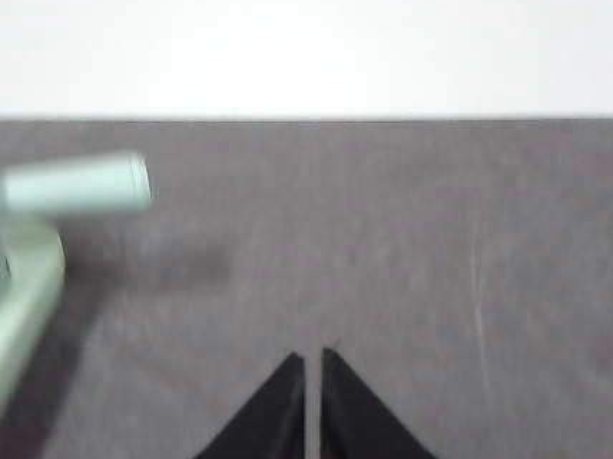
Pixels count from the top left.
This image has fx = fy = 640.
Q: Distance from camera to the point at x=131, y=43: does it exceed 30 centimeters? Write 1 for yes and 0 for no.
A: 1
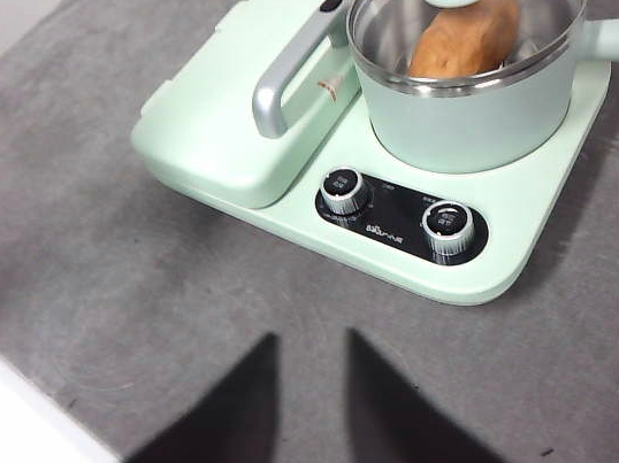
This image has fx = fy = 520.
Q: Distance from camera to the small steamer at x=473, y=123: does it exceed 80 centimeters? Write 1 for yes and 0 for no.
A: 0
